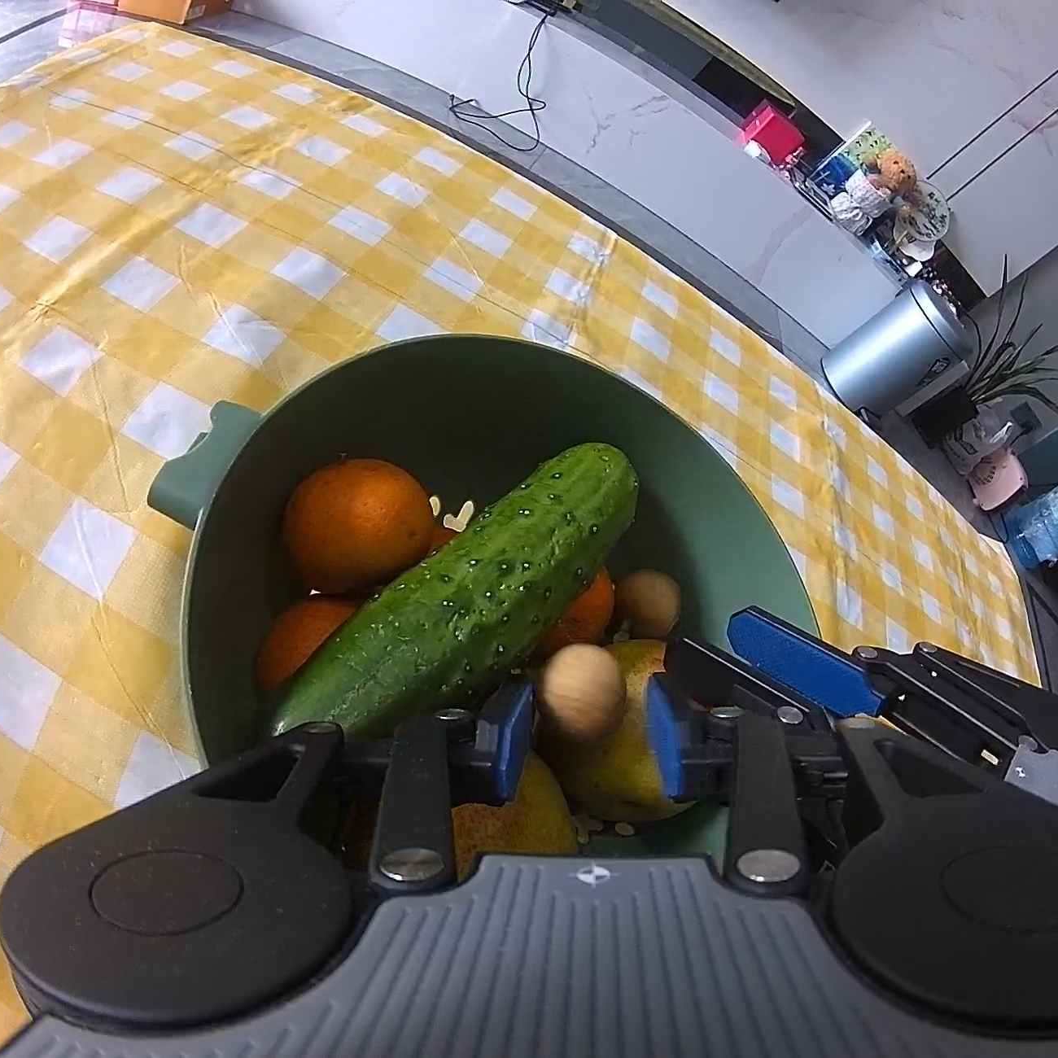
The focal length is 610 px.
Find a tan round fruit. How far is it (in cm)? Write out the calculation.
Position in the image: (582, 692)
Opposite edges: (580, 644), (580, 741)
Span in the image = 741 - 644 = 97 px
True span ~ 2.5 cm
Distance = focal length * true span / span in the image = 610 * 2.5 / 97 = 15.7 cm
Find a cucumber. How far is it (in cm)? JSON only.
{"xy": [442, 633], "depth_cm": 13.7}
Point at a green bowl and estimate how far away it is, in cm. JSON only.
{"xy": [469, 413], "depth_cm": 19.8}
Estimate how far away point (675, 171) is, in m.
1.36
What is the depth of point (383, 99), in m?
1.08
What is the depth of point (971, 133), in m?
1.23
